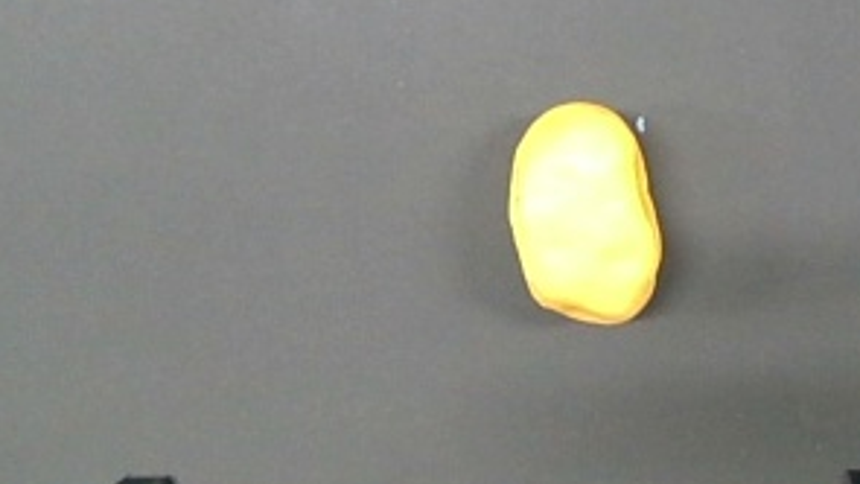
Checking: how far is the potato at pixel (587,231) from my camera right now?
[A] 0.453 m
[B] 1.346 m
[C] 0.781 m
A
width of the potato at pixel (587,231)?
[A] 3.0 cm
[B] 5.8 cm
B
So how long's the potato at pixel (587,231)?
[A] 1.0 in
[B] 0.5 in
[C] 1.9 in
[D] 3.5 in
D
